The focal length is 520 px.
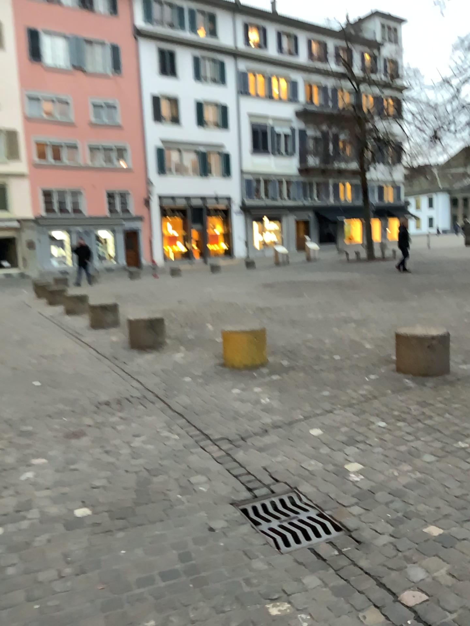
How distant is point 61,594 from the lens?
2037mm

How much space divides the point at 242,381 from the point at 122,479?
1.97 metres

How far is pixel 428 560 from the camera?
2.17 meters

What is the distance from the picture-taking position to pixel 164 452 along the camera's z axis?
342 cm

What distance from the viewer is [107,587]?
2.07 metres

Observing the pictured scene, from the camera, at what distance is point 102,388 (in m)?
4.87

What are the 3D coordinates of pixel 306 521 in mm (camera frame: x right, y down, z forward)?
(354, 1056, 2561)

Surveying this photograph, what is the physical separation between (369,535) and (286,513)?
43 cm

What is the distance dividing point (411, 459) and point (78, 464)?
2.03 meters

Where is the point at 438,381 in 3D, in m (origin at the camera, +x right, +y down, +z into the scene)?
(1.76, 0.65, 4.49)

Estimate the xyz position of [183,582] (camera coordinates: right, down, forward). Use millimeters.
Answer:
(-202, 1108, 2092)

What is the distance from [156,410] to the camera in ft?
14.0

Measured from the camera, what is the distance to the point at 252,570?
7.14ft

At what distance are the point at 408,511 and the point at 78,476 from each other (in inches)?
72.7

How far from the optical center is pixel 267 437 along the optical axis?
11.8 ft

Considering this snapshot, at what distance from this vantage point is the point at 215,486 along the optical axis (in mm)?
2938
